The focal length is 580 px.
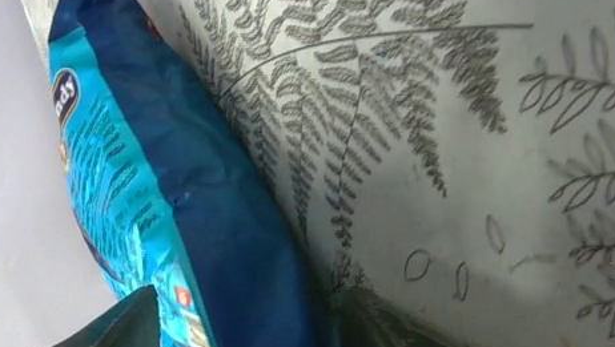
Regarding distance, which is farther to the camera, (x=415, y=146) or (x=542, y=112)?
(x=415, y=146)

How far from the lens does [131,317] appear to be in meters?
0.110

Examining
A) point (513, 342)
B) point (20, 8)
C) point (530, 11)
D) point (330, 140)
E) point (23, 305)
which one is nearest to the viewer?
point (530, 11)

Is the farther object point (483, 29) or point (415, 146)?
point (415, 146)

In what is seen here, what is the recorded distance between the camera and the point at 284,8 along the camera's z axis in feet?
0.440

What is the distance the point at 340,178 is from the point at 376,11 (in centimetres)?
4.3

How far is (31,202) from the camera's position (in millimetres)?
771

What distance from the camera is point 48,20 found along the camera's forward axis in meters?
0.527

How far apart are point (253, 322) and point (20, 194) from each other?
73.5 centimetres

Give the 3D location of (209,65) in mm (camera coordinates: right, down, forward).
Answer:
(-32, -35, 189)

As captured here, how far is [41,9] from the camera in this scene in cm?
53.3

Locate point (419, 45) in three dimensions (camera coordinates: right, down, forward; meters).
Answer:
(0.018, -0.021, 0.099)

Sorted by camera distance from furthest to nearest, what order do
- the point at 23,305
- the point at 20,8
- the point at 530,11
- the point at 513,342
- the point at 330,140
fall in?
1. the point at 23,305
2. the point at 20,8
3. the point at 330,140
4. the point at 513,342
5. the point at 530,11

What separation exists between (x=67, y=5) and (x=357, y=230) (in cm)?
13.2

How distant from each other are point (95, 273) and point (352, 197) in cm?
79.0

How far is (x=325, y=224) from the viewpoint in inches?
5.92

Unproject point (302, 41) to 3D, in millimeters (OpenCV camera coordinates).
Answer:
(-2, -29, 132)

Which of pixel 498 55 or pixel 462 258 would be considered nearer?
pixel 498 55

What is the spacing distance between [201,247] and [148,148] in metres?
0.035

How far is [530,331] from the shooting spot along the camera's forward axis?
0.317 feet

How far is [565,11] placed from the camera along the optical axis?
0.075m

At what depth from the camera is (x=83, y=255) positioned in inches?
32.37

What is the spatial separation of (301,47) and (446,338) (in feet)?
0.232
